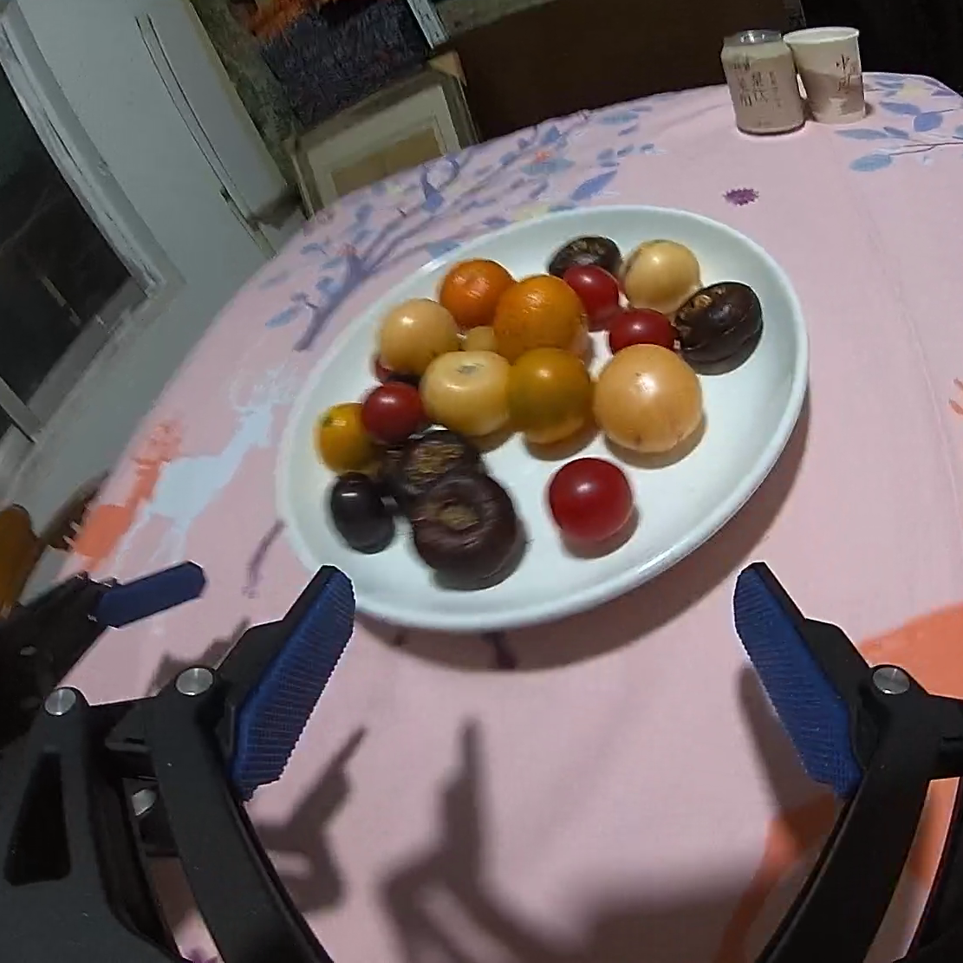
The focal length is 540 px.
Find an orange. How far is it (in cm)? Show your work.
Position in the image: (540, 311)
Endpoints: (493, 324), (581, 305)
Apparent size = √((581 − 493)² + (324 − 305)²) = 90 px
Real size ≈ 4.1 cm
Depth = focal length × real size / apparent size = 540 × 4.1 / 90 = 24.6 cm
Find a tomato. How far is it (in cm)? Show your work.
Position in the image: (588, 495)
Endpoints: (571, 461), (610, 537)
Apparent size = √((610 − 571)² + (537 − 461)²) = 85 px
Real size ≈ 2.9 cm
Depth = focal length × real size / apparent size = 540 × 2.9 / 85 = 18.4 cm
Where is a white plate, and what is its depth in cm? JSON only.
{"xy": [684, 499], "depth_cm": 18.7}
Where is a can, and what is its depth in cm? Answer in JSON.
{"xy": [757, 61], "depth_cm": 34.3}
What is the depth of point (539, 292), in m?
0.235
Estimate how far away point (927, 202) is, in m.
0.256
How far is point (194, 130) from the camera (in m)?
1.139
